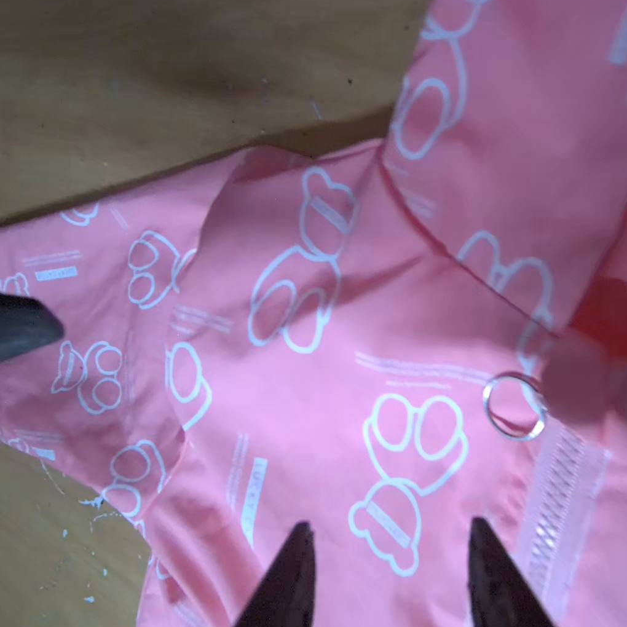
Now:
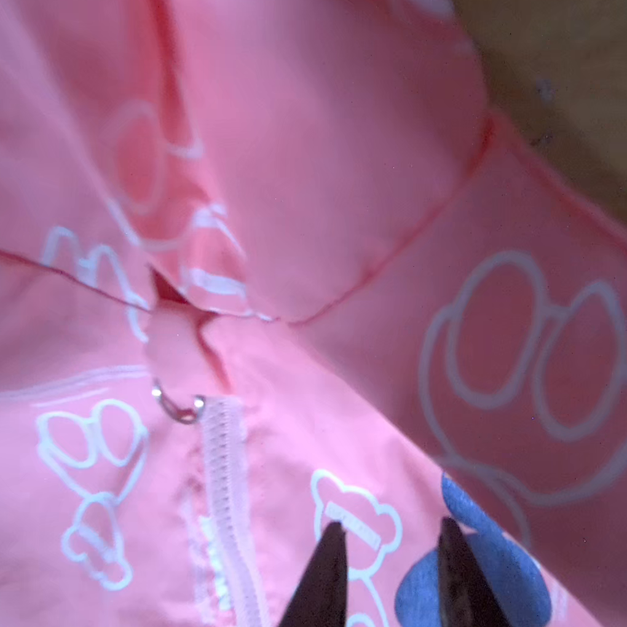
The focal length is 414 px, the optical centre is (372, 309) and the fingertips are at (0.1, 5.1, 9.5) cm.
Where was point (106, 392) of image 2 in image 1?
[446, 389]
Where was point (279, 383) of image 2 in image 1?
out of view
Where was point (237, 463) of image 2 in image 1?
[577, 517]
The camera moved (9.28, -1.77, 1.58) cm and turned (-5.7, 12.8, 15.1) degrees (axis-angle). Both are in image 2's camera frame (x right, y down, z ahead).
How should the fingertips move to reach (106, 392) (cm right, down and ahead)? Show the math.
Same point in image 1: (446, 389)
Lens distortion: small
With the camera's turn undone = (446, 389) rotated by (5.7, -12.8, -15.1) degrees = (366, 337)
Parallax in x = 366 - 106 = 260 px
Pixels from centre = 366 - 372 = -6 px
Depth = (focal length · move right - pixels from centre · move ahead) / parallax = (414 · 9.28 - (-6) · 1.58) / 260 = (3841.92 - (-9.48)) / 260 = 3851.4 / 260 = 14.8 cm
Right of the camera ≈ -9.6 cm
Down from the camera ≈ 2.8 cm
Offset = (right, down, depth) - fingertips = (-9.6, 2.8, 14.8) - (0.1, 5.1, 9.5) = (-9.7, -2.3, 5.3) cm
Between the fingers? no
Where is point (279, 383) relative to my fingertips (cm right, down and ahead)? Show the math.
Same point in image 1: out of view, so can't triangulate
Depth by eye ≈ 12.4 cm
Right of the camera = (x - centre x) · depth / focal length = (279 - 372) · 12.4 / 414 = -2.8 cm
Down from the camera = (y - centre y) · depth / focal length = (383 - 309) · 12.4 / 414 = 2.2 cm
Offset = (right, down, depth) - fingertips = (-2.8, 2.2, 12.4) - (0.1, 5.1, 9.5) = (-2.9, -2.9, 2.9) cm
Between the fingers? no
